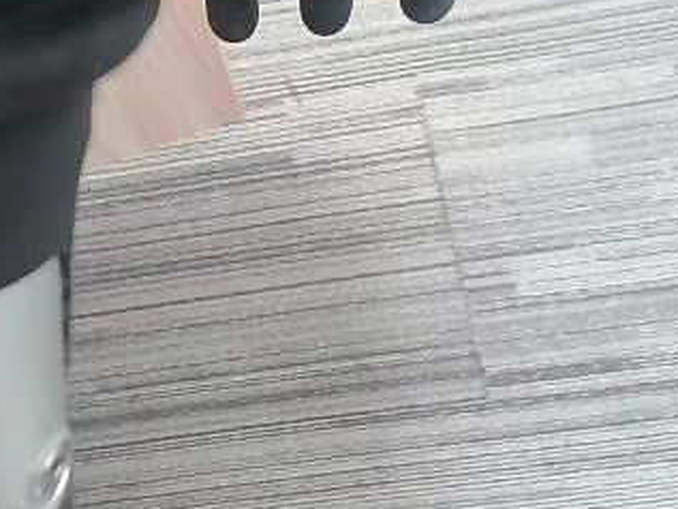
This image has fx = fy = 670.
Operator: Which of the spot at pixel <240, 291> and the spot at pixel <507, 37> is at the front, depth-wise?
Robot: spot at pixel <240, 291>
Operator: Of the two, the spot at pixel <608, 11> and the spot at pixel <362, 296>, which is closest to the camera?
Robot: spot at pixel <362, 296>
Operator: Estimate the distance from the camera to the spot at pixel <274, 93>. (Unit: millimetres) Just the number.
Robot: 588
